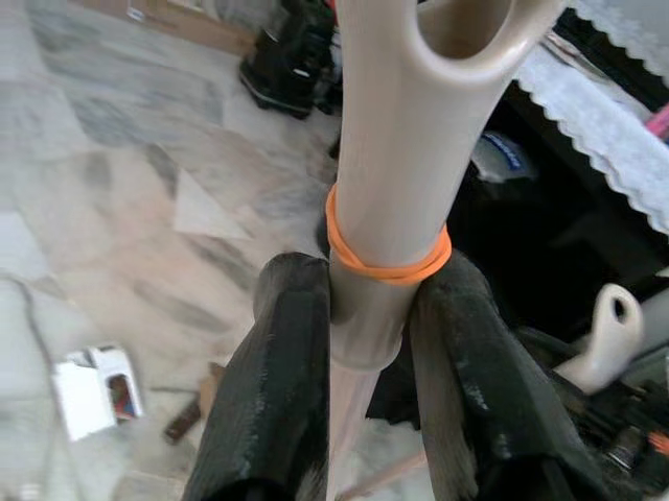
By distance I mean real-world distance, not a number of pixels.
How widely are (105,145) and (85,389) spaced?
2.282 ft

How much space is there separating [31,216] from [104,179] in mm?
201

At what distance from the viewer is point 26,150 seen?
1018 mm

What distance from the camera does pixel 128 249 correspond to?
0.988m

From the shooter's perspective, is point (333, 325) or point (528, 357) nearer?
point (528, 357)

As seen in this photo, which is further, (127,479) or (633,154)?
(633,154)

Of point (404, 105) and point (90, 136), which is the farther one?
point (90, 136)

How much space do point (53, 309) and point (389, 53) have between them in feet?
3.214

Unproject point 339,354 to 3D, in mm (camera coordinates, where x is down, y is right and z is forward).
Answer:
(26, 0, 105)

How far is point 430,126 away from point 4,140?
49.79 inches

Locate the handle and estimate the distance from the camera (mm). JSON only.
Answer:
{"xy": [391, 188], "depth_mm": 66}

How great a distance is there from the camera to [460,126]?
6.1cm

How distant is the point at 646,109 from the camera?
118.9 cm

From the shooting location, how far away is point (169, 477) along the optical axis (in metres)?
0.763

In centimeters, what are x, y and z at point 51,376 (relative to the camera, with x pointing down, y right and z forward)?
(23.0, -52.4, 77.2)

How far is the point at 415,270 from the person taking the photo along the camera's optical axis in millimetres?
79

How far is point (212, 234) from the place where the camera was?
1144mm

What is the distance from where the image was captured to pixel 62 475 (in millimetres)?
693
